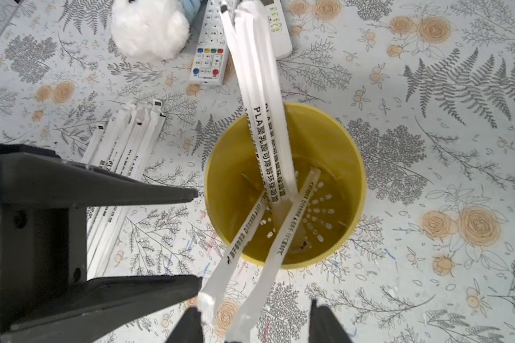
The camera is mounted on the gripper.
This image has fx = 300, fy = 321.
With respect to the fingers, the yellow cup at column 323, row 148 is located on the right.
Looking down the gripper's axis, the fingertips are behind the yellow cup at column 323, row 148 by 17cm.
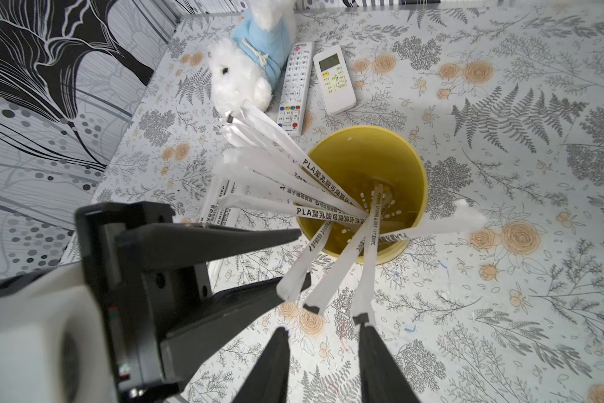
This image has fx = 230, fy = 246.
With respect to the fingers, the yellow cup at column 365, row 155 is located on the right.
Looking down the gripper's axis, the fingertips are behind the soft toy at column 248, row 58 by 38cm.
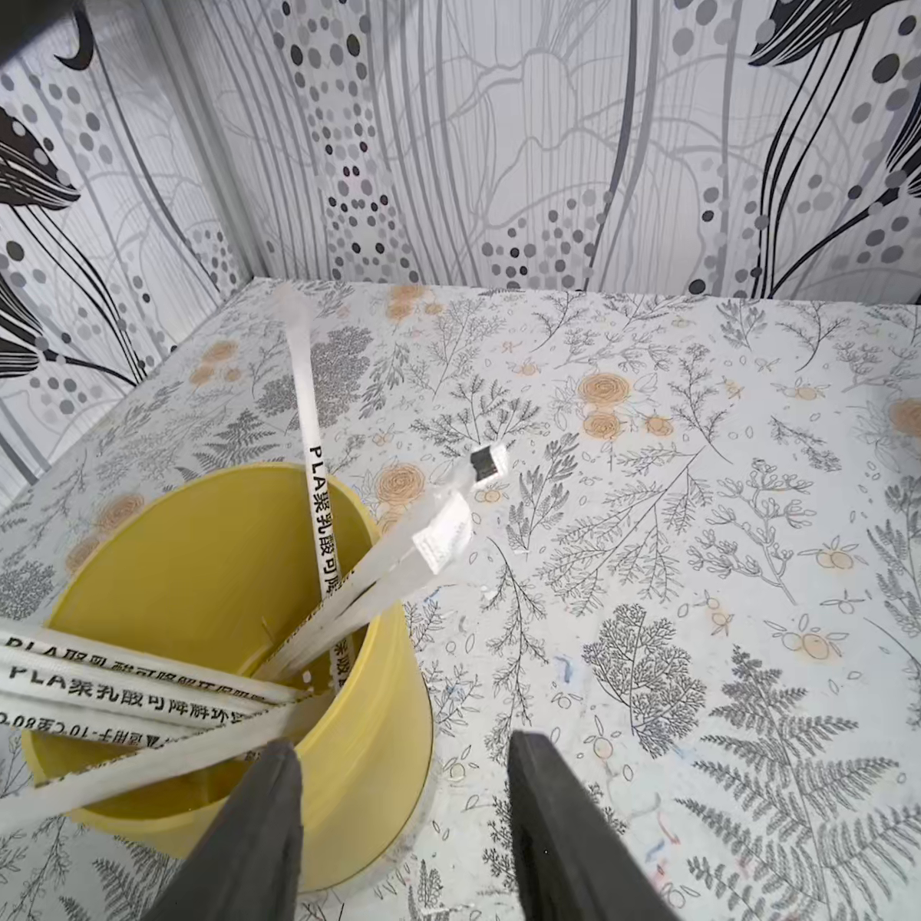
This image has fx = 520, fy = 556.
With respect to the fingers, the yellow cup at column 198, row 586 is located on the left.
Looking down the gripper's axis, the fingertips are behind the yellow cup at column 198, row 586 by 11cm.
